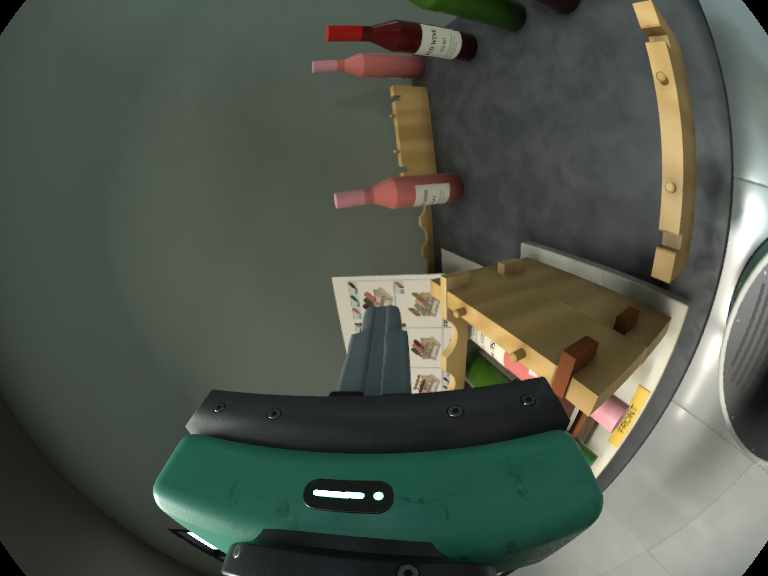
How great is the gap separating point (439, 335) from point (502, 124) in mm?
394

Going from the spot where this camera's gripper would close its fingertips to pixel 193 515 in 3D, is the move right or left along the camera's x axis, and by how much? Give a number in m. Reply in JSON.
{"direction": "left", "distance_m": 0.044}

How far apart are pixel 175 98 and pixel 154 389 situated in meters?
0.80

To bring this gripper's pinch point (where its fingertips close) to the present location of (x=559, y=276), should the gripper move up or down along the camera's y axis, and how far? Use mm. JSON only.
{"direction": "up", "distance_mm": 33}

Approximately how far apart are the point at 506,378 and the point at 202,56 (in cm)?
86.3

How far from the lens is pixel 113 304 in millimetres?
487

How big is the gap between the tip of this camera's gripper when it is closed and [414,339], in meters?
0.39

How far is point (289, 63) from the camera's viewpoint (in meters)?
0.47

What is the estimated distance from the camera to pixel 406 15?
487 millimetres

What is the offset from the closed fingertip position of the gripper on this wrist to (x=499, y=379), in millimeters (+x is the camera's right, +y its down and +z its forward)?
(138, 90, 135)

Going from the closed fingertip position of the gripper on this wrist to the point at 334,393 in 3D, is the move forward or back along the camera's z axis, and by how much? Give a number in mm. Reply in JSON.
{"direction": "back", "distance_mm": 74}

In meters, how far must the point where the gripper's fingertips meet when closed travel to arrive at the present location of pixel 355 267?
0.54

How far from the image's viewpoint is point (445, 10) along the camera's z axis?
0.20 meters

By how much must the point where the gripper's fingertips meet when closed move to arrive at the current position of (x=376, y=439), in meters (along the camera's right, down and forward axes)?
(-0.002, 0.017, -0.103)

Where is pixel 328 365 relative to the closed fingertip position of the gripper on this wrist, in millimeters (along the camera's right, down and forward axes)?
(-159, 203, 598)

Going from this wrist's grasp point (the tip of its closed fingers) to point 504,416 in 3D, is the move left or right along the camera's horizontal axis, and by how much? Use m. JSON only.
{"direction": "right", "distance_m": 0.031}

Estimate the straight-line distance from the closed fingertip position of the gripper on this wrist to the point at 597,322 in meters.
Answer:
0.18

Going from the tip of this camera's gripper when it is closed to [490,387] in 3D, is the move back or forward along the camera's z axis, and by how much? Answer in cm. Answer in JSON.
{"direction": "back", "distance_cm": 9.2}

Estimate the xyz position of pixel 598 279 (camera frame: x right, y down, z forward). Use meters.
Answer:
(0.242, -0.010, 0.247)

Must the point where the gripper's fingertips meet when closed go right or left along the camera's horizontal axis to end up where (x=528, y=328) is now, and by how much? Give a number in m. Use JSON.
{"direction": "right", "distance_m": 0.114}
